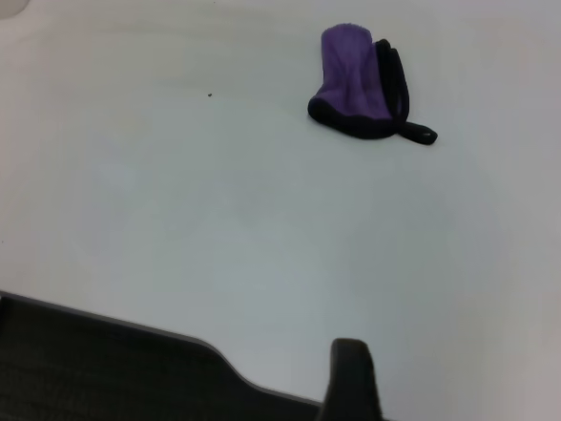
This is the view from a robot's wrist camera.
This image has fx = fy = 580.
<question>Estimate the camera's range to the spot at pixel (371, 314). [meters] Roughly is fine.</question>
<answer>0.48</answer>
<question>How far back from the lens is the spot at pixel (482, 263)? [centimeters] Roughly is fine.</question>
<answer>50</answer>
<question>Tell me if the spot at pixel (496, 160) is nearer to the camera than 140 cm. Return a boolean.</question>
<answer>true</answer>
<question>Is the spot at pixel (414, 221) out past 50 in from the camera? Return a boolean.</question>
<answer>false</answer>
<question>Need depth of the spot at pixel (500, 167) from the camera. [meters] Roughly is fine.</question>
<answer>0.55</answer>
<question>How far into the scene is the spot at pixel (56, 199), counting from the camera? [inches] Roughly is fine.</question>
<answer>21</answer>
